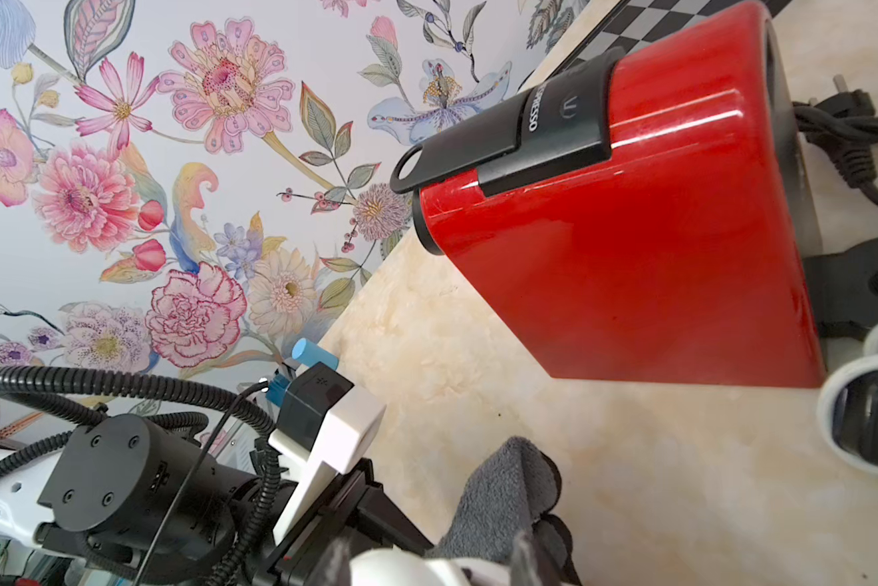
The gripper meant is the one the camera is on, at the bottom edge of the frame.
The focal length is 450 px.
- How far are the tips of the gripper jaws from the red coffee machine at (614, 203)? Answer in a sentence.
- Distance from the claw tips to the red coffee machine is estimated at 7.0 inches.
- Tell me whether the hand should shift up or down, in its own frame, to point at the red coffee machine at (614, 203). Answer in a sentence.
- To aim directly at the red coffee machine at (614, 203), the end effector must shift, in its own frame, up.
